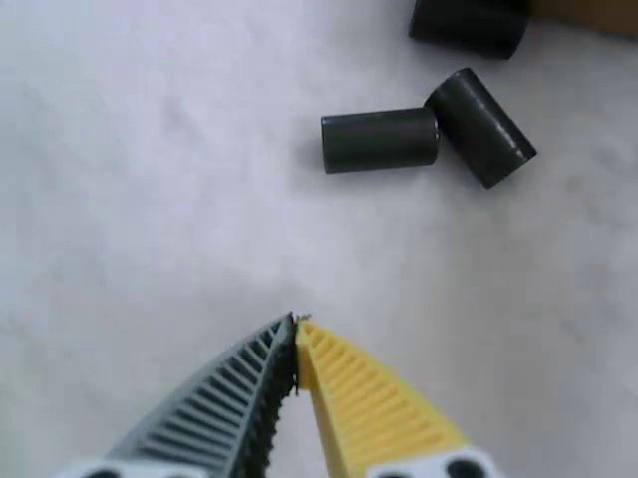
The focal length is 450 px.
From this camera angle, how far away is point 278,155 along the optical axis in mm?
149

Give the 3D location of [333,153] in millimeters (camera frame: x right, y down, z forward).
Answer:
(4, -26, 134)

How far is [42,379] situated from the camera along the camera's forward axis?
0.140 m

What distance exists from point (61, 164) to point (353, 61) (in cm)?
10.3

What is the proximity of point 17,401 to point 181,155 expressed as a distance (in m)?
0.093

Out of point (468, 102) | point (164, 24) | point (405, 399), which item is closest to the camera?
point (405, 399)

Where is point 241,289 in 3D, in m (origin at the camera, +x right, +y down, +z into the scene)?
(-0.025, 0.016, 0.143)

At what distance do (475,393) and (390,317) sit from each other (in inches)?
1.34

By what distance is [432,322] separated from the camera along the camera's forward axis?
14.0cm

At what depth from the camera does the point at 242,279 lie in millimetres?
143

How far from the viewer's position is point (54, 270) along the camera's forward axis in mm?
145

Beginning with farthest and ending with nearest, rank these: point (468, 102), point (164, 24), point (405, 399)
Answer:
1. point (164, 24)
2. point (468, 102)
3. point (405, 399)

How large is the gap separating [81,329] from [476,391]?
0.407ft

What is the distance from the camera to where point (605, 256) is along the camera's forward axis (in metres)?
0.142

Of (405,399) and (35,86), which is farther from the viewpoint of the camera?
(35,86)

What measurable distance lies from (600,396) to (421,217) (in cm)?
7.6

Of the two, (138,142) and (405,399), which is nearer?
(405,399)

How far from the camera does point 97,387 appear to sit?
140 mm

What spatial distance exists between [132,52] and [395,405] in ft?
0.462

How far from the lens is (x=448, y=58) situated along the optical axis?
0.498 ft

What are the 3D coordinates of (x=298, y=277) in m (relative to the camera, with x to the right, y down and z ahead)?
(-0.007, 0.012, 0.143)

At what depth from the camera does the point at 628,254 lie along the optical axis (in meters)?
0.142

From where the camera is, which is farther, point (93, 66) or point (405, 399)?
point (93, 66)
